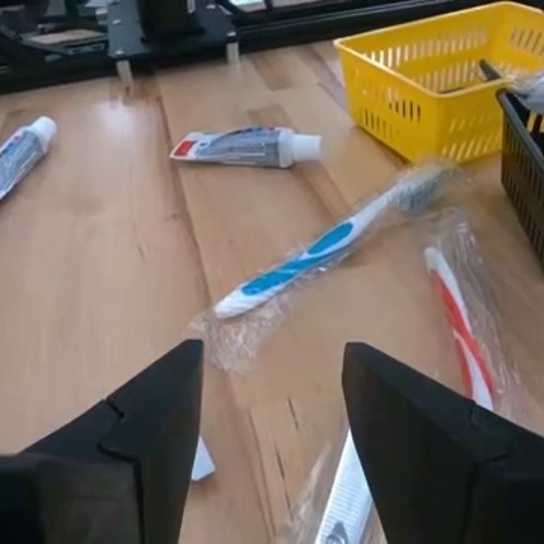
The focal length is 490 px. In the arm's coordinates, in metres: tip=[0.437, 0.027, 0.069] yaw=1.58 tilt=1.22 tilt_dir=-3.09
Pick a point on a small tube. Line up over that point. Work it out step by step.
Small tube: at (20, 153)
Where the gripper would land: (292, 516)
Offset right in the picture ≈ -0.170 m
Offset up in the picture ≈ 0.245 m
Picture right, in the arm's axes = (cos(yaw), sin(yaw)) = (cos(1.58), sin(1.58)) = (-0.009, 1.000)
Picture up, in the arm's axes = (-sin(yaw), cos(yaw)) = (-1.000, -0.009)
Move = offset right × picture right + offset up × picture up = -0.170 × (-0.009, 1.000) + 0.245 × (-1.000, -0.009) = (-0.243, -0.172) m
New position = tip + move = (0.437, 0.027) + (-0.243, -0.172) = (0.194, -0.145) m
Length of the move = √((-0.243)² + (-0.172)²) = 0.298 m
Lined up before moving (within 0.02 m)? 0.298 ≥ 0.02, so no
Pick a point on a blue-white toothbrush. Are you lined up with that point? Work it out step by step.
Blue-white toothbrush: at (413, 191)
Where the gripper would land: (292, 516)
Offset right in the picture ≈ 0.081 m
Offset up in the picture ≈ 0.164 m
Picture right, in the arm's axes = (cos(yaw), sin(yaw)) = (cos(1.58), sin(1.58)) = (-0.009, 1.000)
Picture up, in the arm's axes = (-sin(yaw), cos(yaw)) = (-1.000, -0.009)
Move = offset right × picture right + offset up × picture up = 0.081 × (-0.009, 1.000) + 0.164 × (-1.000, -0.009) = (-0.165, 0.080) m
New position = tip + move = (0.437, 0.027) + (-0.165, 0.080) = (0.272, 0.107) m
Length of the move = √((-0.165)² + 0.080²) = 0.183 m
Lined up (within 0.02 m)? 0.183 ≥ 0.02, so no
